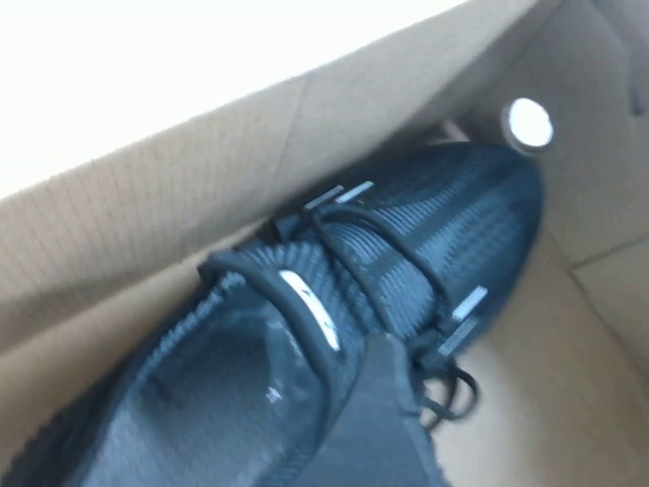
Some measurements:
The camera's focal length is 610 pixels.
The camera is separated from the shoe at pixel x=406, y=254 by 23 centimetres.
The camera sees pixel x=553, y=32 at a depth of 24 centimetres.
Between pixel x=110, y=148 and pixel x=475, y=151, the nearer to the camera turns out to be pixel x=110, y=148.
